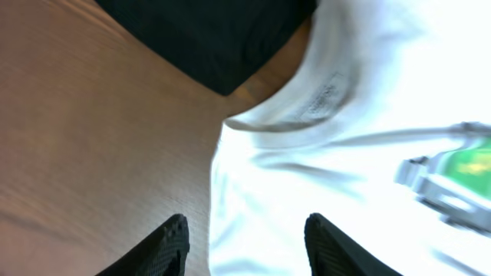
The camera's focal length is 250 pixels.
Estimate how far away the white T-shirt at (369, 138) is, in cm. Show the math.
Real size ≈ 21.5 cm
Opposite edges: (220, 138), (459, 138)
Apparent size = 459 - 220 = 239 px
Distance from the camera = focal length * real size / apparent size = 250 * 21.5 / 239 = 22.5 cm
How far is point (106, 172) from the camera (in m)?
0.23
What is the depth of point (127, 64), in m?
0.23
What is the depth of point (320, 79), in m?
0.23
